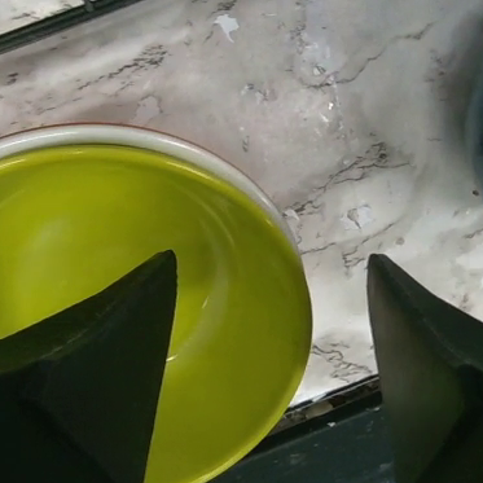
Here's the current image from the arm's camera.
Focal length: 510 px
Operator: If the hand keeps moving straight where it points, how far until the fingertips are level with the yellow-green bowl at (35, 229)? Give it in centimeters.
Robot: 1.5
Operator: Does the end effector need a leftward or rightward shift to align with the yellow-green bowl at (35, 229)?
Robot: left
